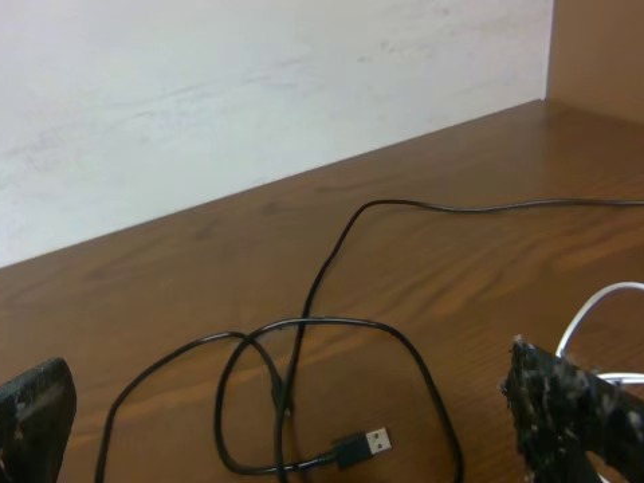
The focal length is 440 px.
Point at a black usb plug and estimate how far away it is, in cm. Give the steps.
Pixel: (354, 448)
Edge pixels: (334, 457), (389, 435)
Size in pixels = √((389 − 334)² + (457 − 435)²) = 59 px
Actual size ≈ 3.5 cm
Distance = focal length × actual size / size in pixels = 440 × 3.5 / 59 = 26.1 cm
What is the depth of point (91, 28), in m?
0.486
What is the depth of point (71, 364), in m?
0.385
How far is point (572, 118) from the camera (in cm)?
59.4
